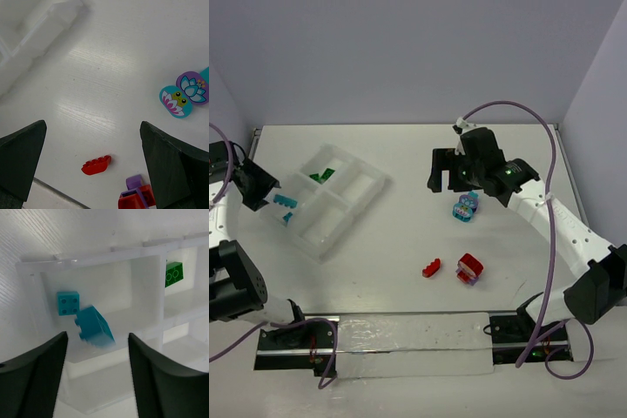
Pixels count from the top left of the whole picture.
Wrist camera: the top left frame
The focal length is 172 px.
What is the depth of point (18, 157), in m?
0.102
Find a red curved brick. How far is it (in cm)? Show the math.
Location: (96, 165)
Endpoints: (82, 170), (110, 161)
Apparent span = sqrt((110 - 82)**2 + (170 - 161)**2) = 29 px
True span ~ 6.5 cm
Depth = focal length * true span / apparent span = 172 * 6.5 / 29 = 38.6 cm
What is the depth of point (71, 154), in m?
0.408
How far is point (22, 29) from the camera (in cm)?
42.6
